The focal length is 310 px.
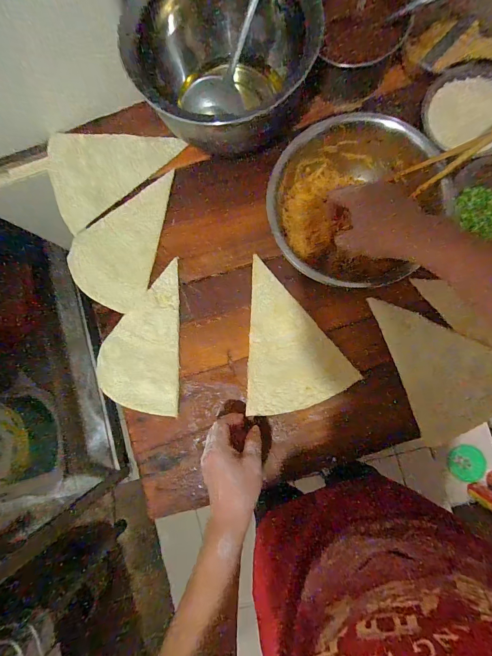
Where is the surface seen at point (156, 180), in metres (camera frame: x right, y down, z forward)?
(-0.152, -0.251, 0.536)

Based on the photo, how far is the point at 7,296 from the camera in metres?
0.364

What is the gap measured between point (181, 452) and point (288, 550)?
0.208 m

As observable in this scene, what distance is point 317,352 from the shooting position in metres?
0.503

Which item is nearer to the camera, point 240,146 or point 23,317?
point 23,317

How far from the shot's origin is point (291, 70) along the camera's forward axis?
508 millimetres

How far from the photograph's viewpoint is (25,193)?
2.328 ft

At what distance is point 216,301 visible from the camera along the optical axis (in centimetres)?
52.5

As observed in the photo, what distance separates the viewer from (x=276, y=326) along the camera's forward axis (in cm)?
50.9

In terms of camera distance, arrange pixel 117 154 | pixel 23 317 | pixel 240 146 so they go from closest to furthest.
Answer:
pixel 23 317
pixel 240 146
pixel 117 154

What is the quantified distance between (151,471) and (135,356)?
0.620 feet

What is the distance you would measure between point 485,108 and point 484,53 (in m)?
0.067

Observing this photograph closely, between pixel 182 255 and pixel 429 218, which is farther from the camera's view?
pixel 182 255

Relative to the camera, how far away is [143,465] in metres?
0.514

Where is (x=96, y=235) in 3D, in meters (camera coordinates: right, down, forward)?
(-0.257, -0.160, 0.542)

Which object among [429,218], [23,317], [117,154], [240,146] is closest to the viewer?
[23,317]

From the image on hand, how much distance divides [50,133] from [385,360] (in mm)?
710

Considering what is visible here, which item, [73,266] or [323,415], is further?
[73,266]

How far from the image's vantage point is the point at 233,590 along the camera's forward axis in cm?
33.5

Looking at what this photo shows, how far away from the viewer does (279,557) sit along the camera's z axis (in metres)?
0.434

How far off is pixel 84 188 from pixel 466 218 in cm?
63.9

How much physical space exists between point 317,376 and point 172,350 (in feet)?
0.785

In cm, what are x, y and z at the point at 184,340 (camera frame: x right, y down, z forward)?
(-10.2, 2.0, 51.9)
